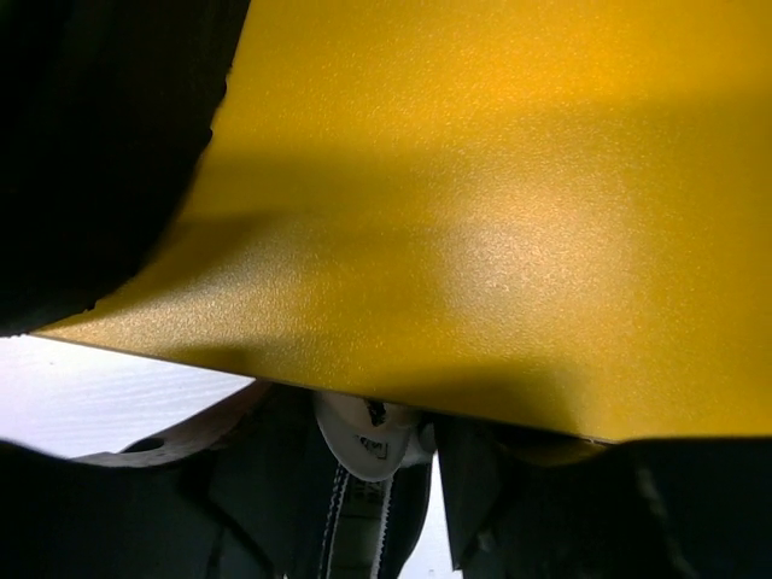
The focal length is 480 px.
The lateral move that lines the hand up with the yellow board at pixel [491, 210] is two centimetres right.
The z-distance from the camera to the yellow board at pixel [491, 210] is seven centimetres.
